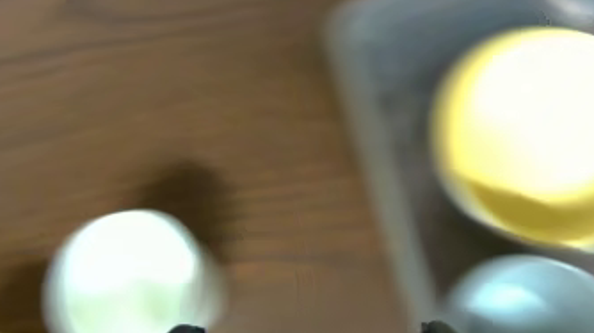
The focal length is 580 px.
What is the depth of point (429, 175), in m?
0.37
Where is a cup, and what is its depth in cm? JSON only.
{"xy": [545, 319], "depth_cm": 33.0}
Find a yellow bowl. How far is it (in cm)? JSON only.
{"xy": [564, 130], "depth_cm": 33.4}
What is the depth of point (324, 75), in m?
0.40
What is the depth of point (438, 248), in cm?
35.4
